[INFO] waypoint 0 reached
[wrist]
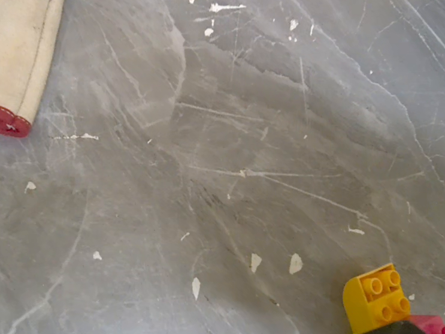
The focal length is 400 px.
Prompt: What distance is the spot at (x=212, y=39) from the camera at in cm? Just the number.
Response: 28.8

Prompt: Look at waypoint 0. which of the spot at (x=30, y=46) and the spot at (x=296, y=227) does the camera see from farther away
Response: spot at (x=296, y=227)

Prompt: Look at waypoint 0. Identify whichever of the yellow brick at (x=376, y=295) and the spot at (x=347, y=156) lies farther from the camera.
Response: spot at (x=347, y=156)

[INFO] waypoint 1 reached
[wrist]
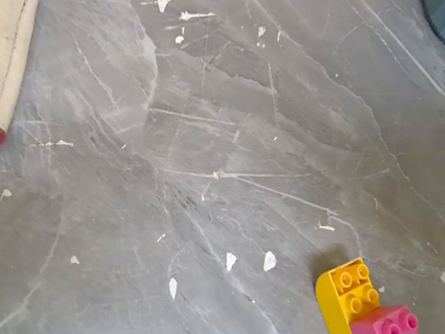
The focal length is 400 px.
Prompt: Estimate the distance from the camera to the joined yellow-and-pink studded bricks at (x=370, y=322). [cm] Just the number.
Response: 25.4

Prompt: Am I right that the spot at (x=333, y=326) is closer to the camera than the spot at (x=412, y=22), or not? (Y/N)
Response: Y

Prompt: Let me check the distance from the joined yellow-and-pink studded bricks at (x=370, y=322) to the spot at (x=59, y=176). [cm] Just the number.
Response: 20.1

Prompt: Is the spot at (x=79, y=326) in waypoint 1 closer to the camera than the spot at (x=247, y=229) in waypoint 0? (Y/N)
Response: Y

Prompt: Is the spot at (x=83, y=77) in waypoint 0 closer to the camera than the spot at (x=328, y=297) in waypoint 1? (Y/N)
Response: Y

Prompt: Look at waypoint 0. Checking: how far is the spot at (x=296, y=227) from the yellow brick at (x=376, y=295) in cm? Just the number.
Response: 6.0

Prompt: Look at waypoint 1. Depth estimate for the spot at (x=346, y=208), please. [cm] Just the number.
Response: 32.3

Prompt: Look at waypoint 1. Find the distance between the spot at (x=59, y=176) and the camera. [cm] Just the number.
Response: 21.6

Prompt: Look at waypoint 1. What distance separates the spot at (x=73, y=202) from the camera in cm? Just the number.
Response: 21.5

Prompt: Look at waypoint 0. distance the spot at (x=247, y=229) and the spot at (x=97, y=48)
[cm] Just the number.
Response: 14.0

